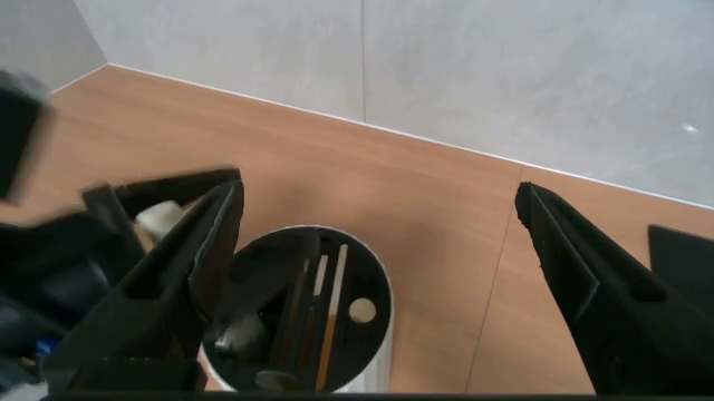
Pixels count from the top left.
Does the camera see pixel [283, 94] from a shorter distance than pixel [537, 173]?
A: No B: Yes
=> A
What is the depth value of pixel [406, 144]?
A: 69 cm B: 196 cm C: 116 cm
=> A
From where this photo was taken, how far away is pixel [161, 162]?
A: 49 cm B: 72 cm C: 106 cm
=> B
Distance of pixel [531, 136] from the lens?
A: 99 cm B: 58 cm C: 168 cm
=> B
Give me the depth of pixel [696, 144].
A: 68 cm B: 48 cm
=> B
Pixel [455, 118] is how far from the camera?
A: 63 cm B: 418 cm C: 222 cm D: 118 cm
=> A
Please compute the straight-line distance between pixel [455, 118] and pixel [161, 162].
A: 57 cm B: 33 cm C: 99 cm
=> A
